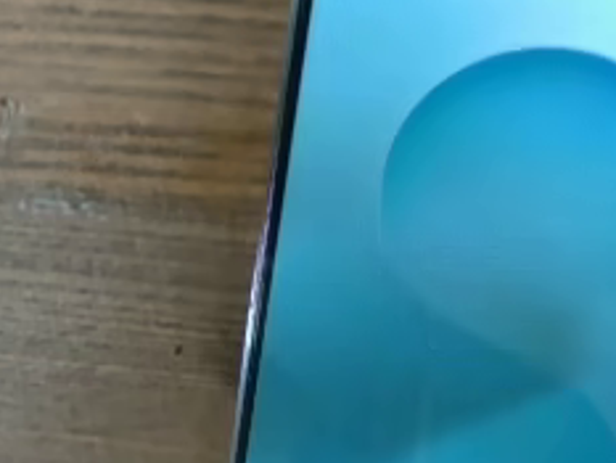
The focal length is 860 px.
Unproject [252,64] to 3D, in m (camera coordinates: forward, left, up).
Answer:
(0.116, 0.007, 0.023)

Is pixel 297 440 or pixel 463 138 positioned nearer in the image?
pixel 463 138

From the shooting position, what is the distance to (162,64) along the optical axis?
4.65 inches

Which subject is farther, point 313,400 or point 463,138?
point 313,400

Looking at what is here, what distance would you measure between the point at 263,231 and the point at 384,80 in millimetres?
28

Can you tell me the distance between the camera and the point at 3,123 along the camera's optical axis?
0.125m

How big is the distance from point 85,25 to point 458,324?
66 millimetres

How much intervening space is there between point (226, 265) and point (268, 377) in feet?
0.058

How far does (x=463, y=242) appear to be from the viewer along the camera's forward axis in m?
0.114

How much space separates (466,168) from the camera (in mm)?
110

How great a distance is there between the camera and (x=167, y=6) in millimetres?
115

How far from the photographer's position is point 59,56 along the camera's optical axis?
12.0 centimetres

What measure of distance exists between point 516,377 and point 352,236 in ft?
0.102

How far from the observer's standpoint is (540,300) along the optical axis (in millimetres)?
116

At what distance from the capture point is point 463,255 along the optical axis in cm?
11.5

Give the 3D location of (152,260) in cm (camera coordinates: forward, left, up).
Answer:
(13.2, 2.3, -0.4)

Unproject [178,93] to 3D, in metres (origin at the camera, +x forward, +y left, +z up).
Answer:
(0.120, 0.018, 0.019)

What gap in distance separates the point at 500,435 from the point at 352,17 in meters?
0.065

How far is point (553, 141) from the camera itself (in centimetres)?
10.6

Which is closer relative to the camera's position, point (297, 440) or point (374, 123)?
point (374, 123)

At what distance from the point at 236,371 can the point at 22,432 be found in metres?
0.041
